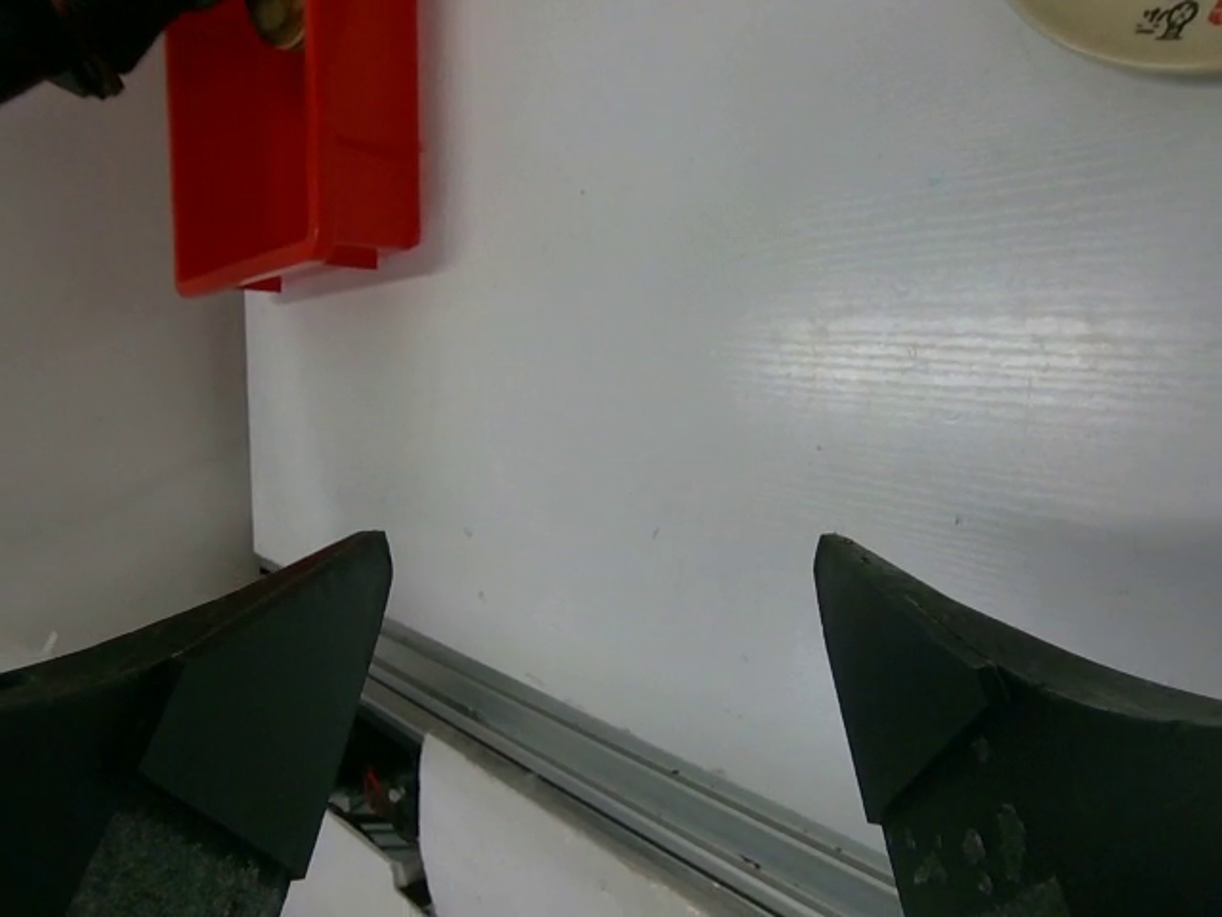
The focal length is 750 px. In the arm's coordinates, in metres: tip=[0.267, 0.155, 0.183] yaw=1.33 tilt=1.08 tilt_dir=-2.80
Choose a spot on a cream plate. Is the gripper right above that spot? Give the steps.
Cream plate: at (1173, 37)
Spot straight below the gripper: (952, 493)
Error right in the image ~ 0.062 m
Error up in the image ~ 0.133 m
Image right, in the arm's axes = (cos(yaw), sin(yaw)) = (cos(1.33), sin(1.33)) = (0.238, 0.971)
Image up, in the arm's axes = (-sin(yaw), cos(yaw)) = (-0.971, 0.238)
Move = error right * image right + error up * image up = 0.062 * (0.238, 0.971) + 0.133 * (-0.971, 0.238) = (-0.114, 0.092) m
Target = tip + move = (0.267, 0.155) + (-0.114, 0.092) = (0.153, 0.247) m
Length of the move = sqrt((-0.114)**2 + 0.092**2) = 0.146 m
Lined up (within 0.02 m)? 0.146 >= 0.02, so no
